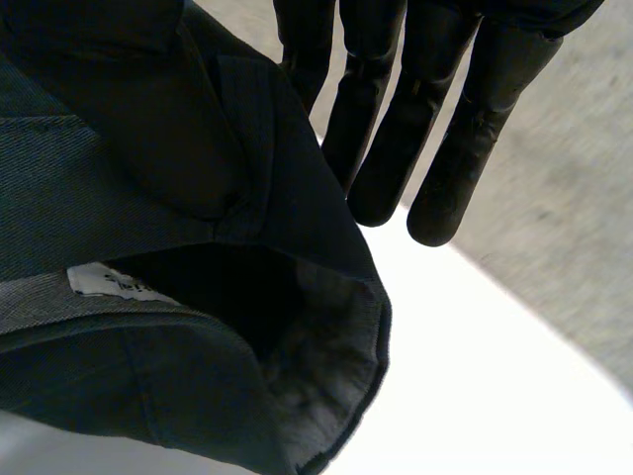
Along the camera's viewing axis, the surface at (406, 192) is 56.0 centimetres out.
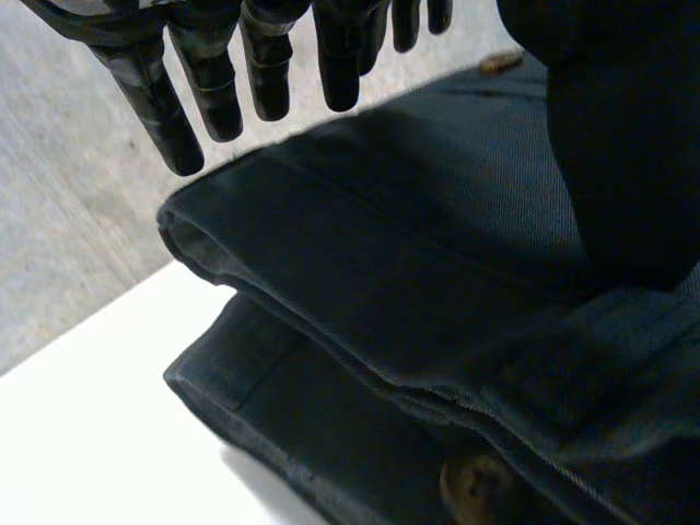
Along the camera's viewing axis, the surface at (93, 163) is 51.9 centimetres out.
